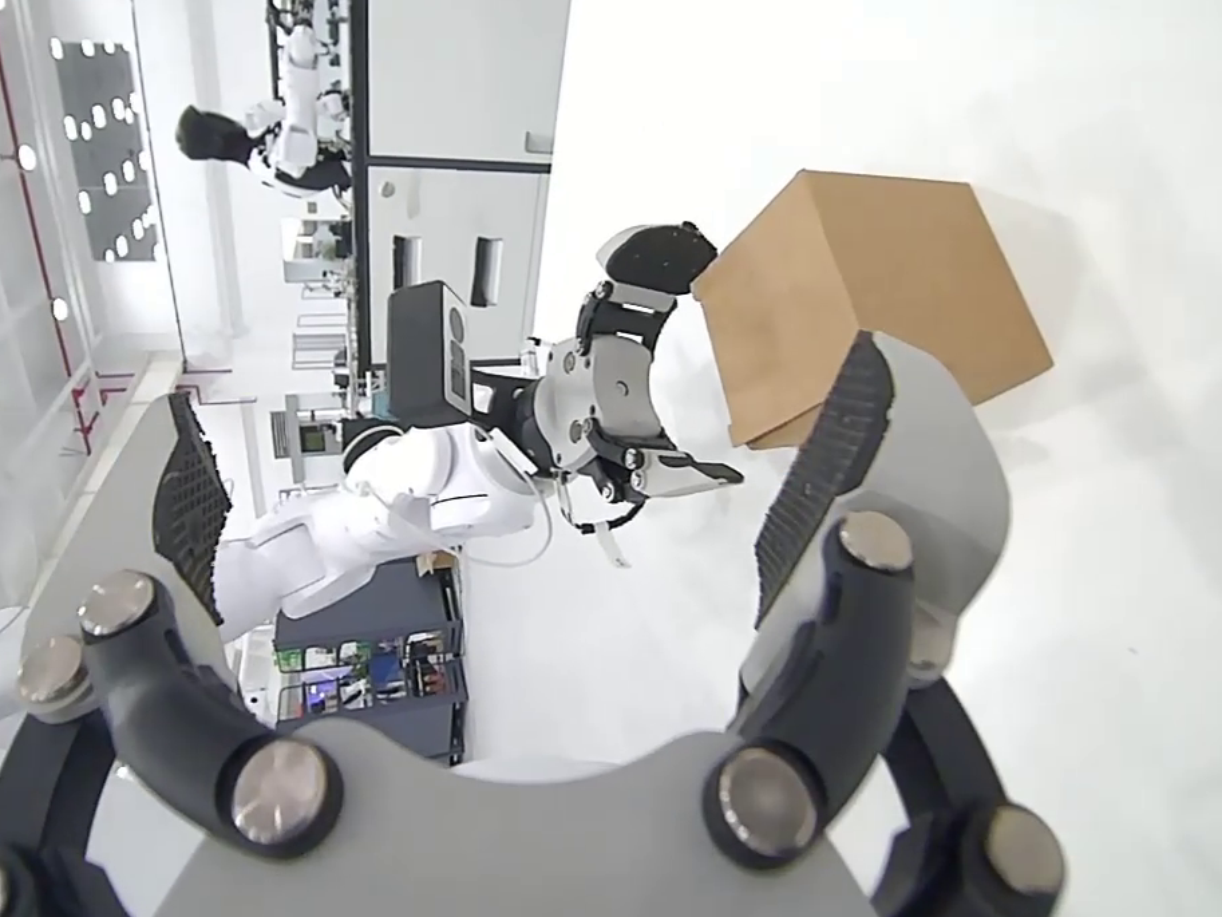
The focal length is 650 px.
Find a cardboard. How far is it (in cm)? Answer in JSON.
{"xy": [839, 256], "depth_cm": 21.1}
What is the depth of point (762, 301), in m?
0.25
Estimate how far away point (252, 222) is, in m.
6.10
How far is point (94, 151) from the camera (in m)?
5.79
